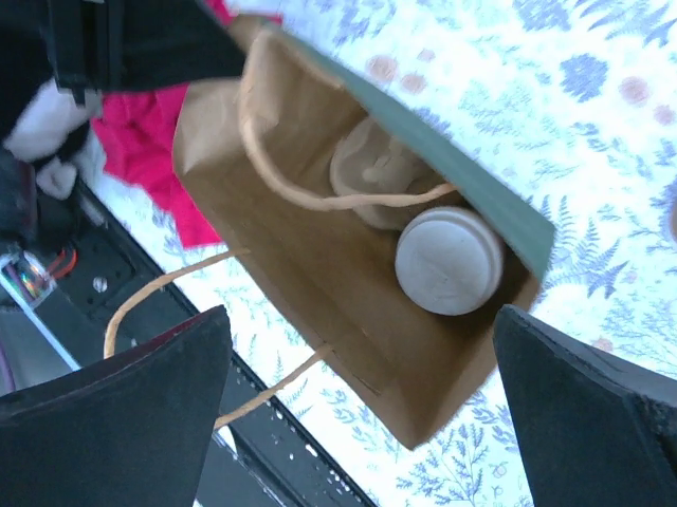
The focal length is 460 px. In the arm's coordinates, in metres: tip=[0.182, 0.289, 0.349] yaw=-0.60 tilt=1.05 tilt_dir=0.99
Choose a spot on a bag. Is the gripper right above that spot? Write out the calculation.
Bag: pixel (264, 124)
Going straight down, the gripper lands at: (372, 328)
Offset right in the picture ≈ -0.071 m
Offset up in the picture ≈ 0.133 m
Picture right, in the arm's axes = (cos(yaw), sin(yaw)) = (cos(-0.60), sin(-0.60)) = (0.825, -0.565)
Picture up, in the arm's axes = (-sin(yaw), cos(yaw)) = (0.565, 0.825)
Move = offset right · picture right + offset up · picture up = -0.071 · (0.825, -0.565) + 0.133 · (0.565, 0.825) = (0.017, 0.150) m
Goal = tip + move = (0.182, 0.289) + (0.017, 0.150) = (0.199, 0.439) m
Distance to move = √(0.017² + 0.150²) = 0.151 m
Lined up (within 0.02 m)? 0.151 ≥ 0.02, so no
